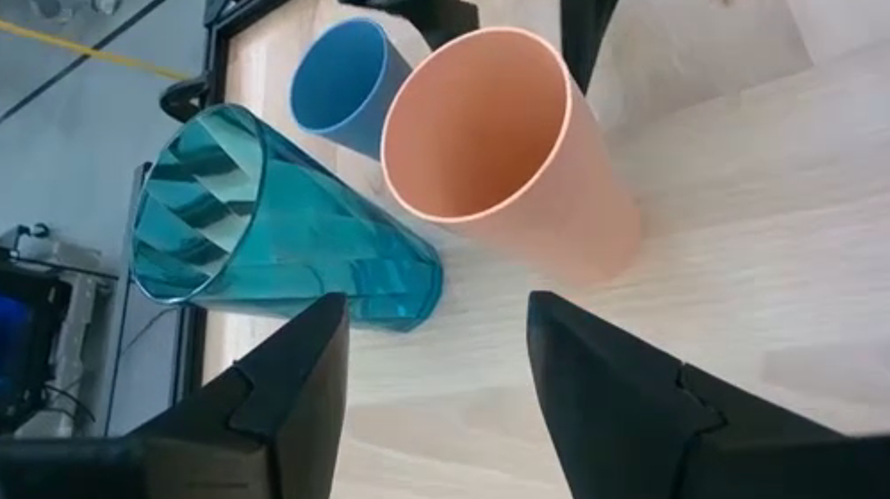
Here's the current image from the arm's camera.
Query: If the orange cup at (493, 150) were nudged slightly rightward in the image, would it get farther sideways from the tall teal translucent faceted tumbler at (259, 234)?
Result: yes
Query: Would nudging the camera rightward bring the tall teal translucent faceted tumbler closer to the middle of the view?
Result: no
Query: Would a stick that only spans the distance from the camera to the blue cup at (354, 70) be long enough to touch the tall teal translucent faceted tumbler from the camera?
Result: yes
Query: Someone ordered these by distance from the lens, farthest first: the tall teal translucent faceted tumbler, then the blue cup at (354, 70). Is that wrong or correct?
Result: wrong
Query: To move the view from the orange cup at (493, 150) over to the blue cup at (354, 70), should the camera pan left or right?
Result: left
